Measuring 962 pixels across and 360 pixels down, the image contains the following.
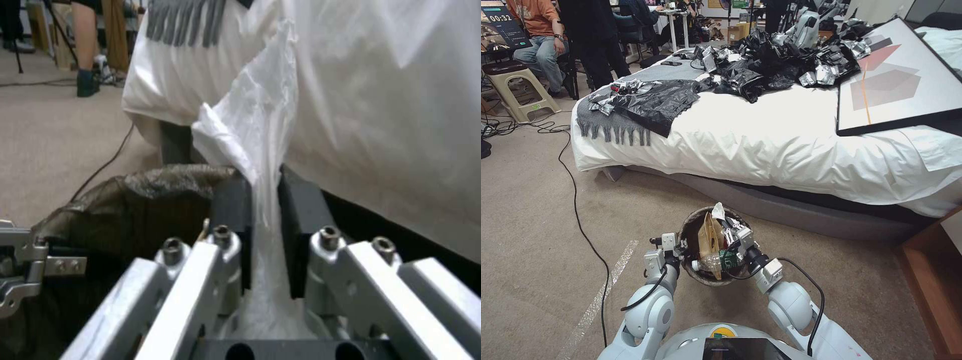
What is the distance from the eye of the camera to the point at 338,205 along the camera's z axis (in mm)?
389

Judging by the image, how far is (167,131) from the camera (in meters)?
0.76
